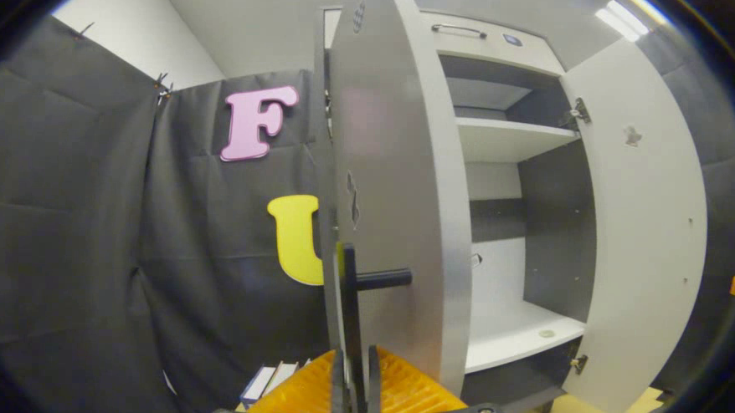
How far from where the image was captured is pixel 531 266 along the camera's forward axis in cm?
43.5

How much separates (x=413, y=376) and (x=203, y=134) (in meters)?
0.768

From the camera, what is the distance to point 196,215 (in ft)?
1.883

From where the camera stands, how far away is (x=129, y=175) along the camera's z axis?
47.6cm

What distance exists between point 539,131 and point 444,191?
12.31 inches

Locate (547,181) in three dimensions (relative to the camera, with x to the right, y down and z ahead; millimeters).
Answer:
(318, -54, 392)

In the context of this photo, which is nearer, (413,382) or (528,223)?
(413,382)

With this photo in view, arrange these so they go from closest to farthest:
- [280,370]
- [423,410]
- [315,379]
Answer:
[423,410], [315,379], [280,370]

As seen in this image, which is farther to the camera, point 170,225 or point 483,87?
point 170,225

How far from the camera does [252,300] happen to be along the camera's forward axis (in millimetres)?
560

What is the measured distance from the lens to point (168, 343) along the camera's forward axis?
0.471 meters

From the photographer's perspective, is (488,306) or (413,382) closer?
(413,382)

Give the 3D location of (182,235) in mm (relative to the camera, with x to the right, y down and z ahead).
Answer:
(-460, 76, 550)

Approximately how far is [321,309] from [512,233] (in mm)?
463

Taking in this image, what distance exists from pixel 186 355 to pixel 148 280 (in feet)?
0.825

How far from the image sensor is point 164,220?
538 mm

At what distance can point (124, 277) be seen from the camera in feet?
1.348

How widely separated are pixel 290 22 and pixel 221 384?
2477 mm

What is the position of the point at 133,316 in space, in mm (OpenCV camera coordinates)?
(-559, 292, 401)

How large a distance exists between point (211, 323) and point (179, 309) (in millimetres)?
96

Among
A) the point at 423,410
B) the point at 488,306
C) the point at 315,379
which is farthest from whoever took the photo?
the point at 488,306

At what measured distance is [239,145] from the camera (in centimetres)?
63.1

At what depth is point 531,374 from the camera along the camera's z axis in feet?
1.009
